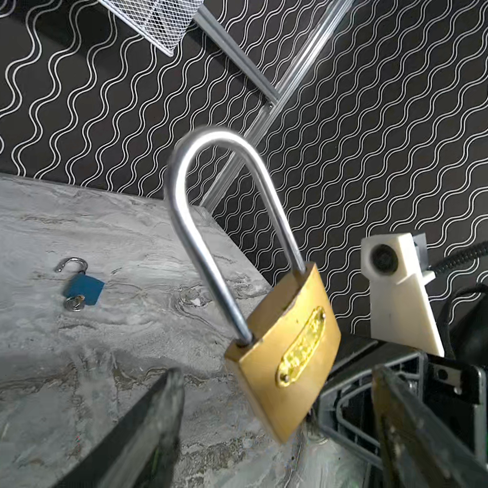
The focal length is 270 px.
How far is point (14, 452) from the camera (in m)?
0.23
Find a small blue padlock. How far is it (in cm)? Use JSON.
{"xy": [85, 287], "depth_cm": 37.3}
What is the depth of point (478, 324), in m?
0.22
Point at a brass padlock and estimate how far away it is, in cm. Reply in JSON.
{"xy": [280, 358], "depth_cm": 10.5}
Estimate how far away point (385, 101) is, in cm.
70.7
